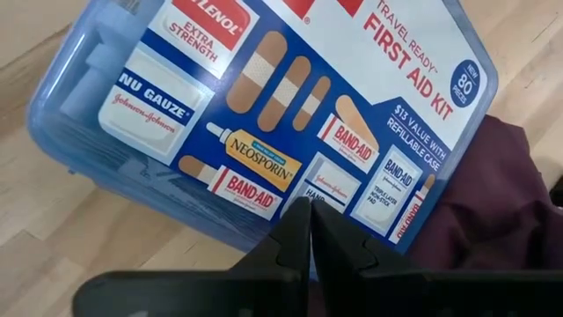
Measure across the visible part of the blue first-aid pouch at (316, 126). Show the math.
Physical span ≈ 18.0 cm
Edges: (29, 126), (478, 126)
Span in pixels = 478 − 29 = 449 px
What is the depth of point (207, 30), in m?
0.09
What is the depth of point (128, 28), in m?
0.08
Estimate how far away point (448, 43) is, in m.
0.13
